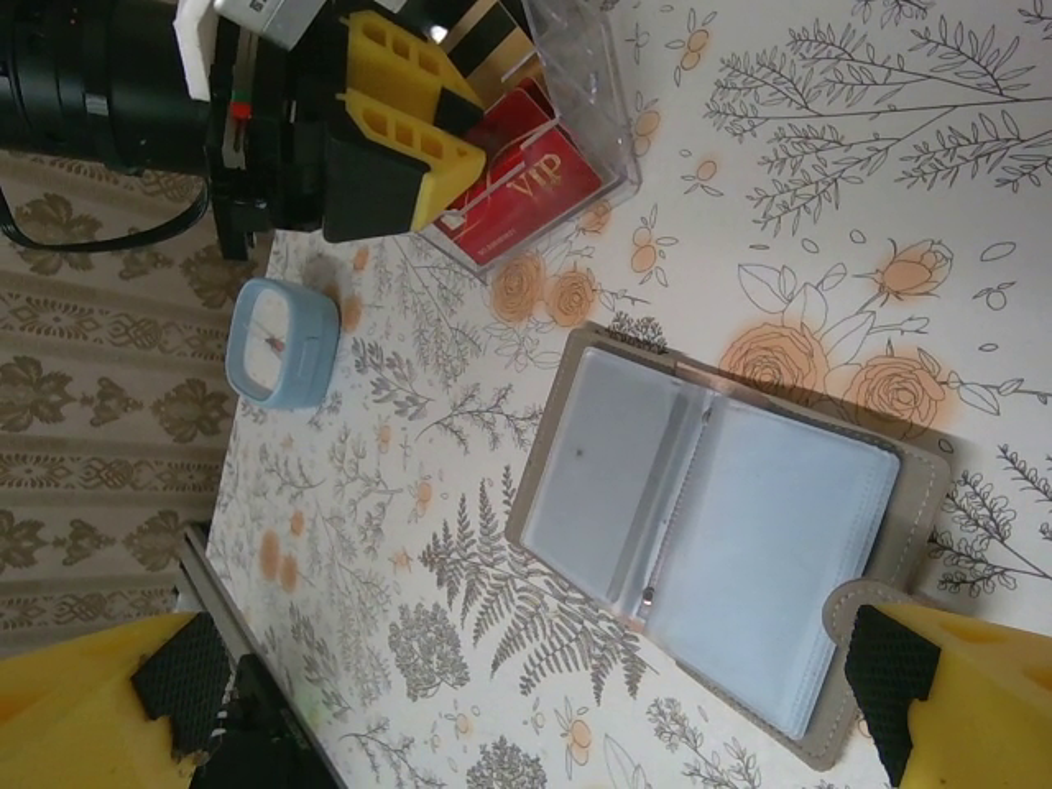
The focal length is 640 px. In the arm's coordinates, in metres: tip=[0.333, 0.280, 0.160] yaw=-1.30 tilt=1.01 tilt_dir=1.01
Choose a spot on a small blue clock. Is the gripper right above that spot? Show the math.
Small blue clock: at (281, 341)
Going straight down, the gripper lands at: (842, 593)
Offset right in the picture: about -0.364 m
Offset up in the picture: about 0.159 m
Picture right, in the arm's axes = (cos(yaw), sin(yaw)) = (cos(-1.30), sin(-1.30)) = (0.267, -0.964)
Picture up, in the arm's axes = (-sin(yaw), cos(yaw)) = (0.964, 0.267)
Move = offset right * picture right + offset up * picture up = -0.364 * (0.267, -0.964) + 0.159 * (0.964, 0.267) = (0.056, 0.393) m
Goal = tip + move = (0.333, 0.280) + (0.056, 0.393) = (0.389, 0.673) m
Distance to move = sqrt(0.056^2 + 0.393^2) = 0.397 m
Lined up (within 0.02 m)? 0.397 >= 0.02, so no
